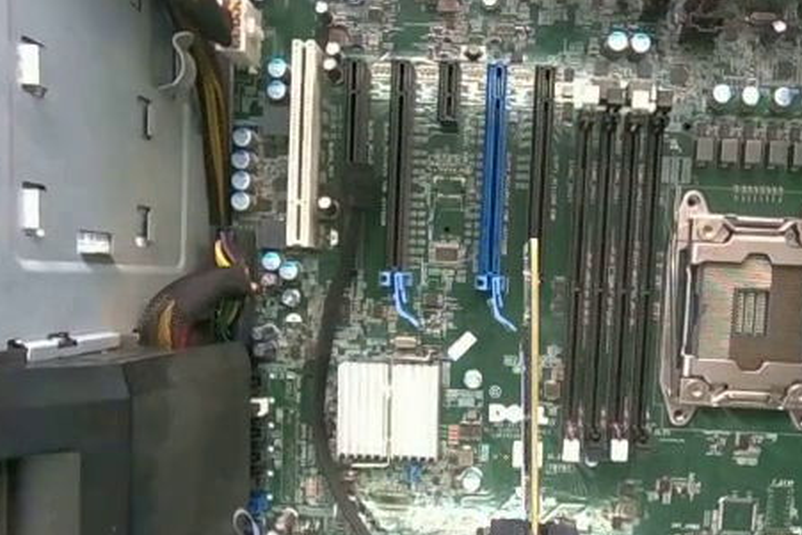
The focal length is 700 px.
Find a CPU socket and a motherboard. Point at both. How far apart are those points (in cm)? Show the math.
CPU socket: at (751, 303), depth ≈ 30.7 cm
Motherboard: at (722, 148), depth ≈ 30.0 cm
Gap across the image ≈ 6.8 cm
Depth gap = 30.7 − 30.0 = 0.7 cm
Total distance = √(gap across the image² + depth gap²) = √(6.8² + 0.7²) = 6.8 cm
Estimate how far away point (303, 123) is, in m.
0.294
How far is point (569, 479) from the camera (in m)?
0.317
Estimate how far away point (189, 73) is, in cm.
26.2
